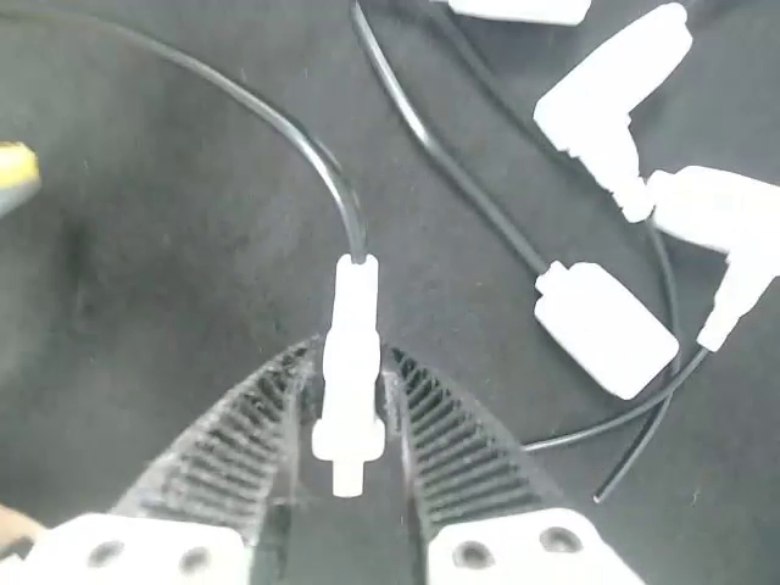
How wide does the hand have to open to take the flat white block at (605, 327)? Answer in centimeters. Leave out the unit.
3.2
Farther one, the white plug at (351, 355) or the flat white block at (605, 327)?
flat white block
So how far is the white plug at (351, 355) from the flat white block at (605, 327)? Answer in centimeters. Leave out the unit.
12.5
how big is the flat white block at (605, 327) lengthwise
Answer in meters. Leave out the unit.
0.055
